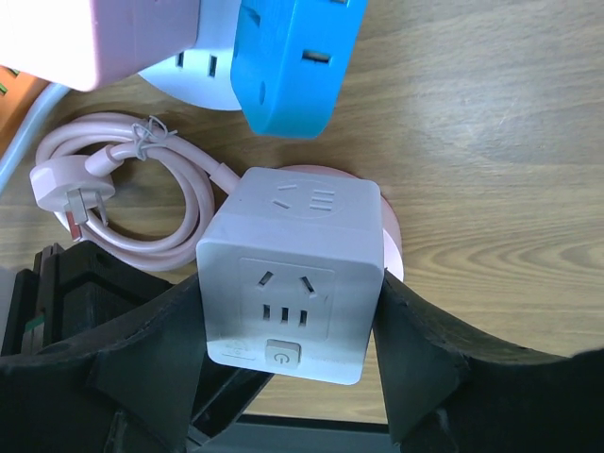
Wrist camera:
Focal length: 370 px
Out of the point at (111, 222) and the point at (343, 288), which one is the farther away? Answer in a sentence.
The point at (111, 222) is the more distant one.
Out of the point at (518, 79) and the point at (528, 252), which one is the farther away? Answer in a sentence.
The point at (528, 252) is the more distant one.
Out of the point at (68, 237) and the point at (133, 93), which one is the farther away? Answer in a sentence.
The point at (68, 237) is the more distant one.
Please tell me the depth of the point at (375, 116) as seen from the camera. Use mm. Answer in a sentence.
The point at (375, 116) sits about 171 mm away.
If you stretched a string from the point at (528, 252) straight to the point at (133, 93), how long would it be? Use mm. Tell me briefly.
Looks like 222 mm.
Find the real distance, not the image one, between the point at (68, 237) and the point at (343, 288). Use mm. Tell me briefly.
Estimated: 223 mm.
